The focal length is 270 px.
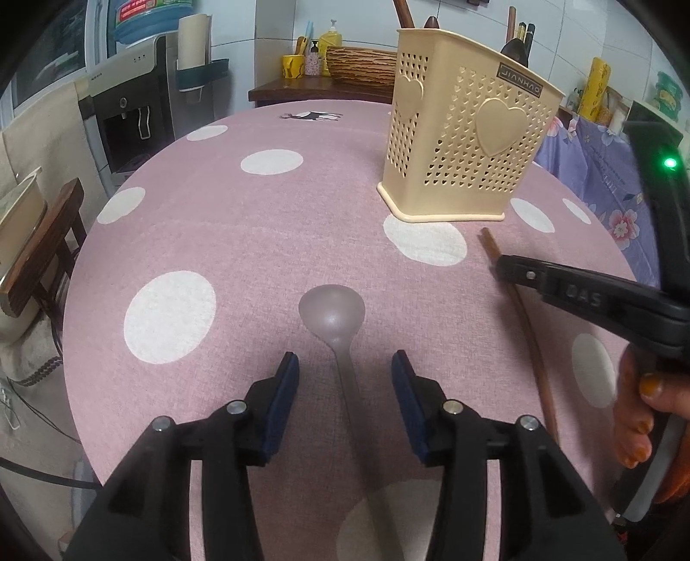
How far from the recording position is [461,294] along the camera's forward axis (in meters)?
0.168

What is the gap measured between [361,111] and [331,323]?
475 millimetres

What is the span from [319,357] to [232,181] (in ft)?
0.655

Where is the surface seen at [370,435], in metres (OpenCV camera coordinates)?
(0.012, 0.068, 0.111)

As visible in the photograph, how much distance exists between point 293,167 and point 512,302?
0.241m

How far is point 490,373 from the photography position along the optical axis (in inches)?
5.26

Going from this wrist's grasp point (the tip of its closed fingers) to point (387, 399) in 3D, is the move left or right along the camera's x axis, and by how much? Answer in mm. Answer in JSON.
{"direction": "right", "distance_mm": 21}

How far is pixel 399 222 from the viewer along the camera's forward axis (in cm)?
20.9

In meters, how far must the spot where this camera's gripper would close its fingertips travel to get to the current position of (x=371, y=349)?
0.017

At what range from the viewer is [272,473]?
0.095 meters

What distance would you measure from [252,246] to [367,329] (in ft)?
0.326

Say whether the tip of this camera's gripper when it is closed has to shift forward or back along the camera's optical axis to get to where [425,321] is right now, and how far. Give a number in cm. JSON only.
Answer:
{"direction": "forward", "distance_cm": 2.2}

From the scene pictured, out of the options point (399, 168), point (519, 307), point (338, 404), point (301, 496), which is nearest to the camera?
point (301, 496)

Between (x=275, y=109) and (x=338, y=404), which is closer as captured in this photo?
(x=338, y=404)

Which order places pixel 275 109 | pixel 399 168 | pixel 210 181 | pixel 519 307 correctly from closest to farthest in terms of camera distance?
pixel 519 307, pixel 399 168, pixel 210 181, pixel 275 109

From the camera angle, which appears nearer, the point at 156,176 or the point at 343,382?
the point at 343,382

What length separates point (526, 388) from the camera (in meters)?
0.128

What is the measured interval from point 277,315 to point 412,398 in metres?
0.090

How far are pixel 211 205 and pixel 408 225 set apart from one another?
17.2 cm

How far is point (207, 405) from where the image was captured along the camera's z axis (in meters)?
0.110

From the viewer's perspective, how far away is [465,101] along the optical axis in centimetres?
12.7

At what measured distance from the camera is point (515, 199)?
0.277m

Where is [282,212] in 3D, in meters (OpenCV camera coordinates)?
(-0.051, -0.063, 0.203)

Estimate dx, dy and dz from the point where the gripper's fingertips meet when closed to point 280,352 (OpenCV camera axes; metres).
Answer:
(-0.034, -0.002, 0.002)

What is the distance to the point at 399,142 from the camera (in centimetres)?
18.1

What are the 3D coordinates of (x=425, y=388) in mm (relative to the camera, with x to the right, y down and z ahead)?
(29, 36, 89)

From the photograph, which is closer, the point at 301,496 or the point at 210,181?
the point at 301,496
